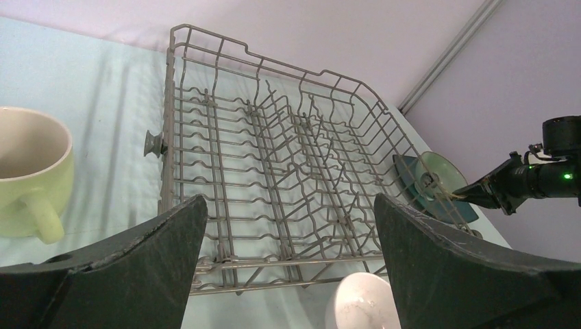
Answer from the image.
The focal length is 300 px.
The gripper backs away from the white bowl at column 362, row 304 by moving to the left.
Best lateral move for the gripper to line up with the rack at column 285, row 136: left.
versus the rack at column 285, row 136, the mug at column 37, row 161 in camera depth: closer
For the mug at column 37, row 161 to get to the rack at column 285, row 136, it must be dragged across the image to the right.
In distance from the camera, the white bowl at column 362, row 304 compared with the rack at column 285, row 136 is closer.
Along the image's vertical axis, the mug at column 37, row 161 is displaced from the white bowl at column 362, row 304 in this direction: up.
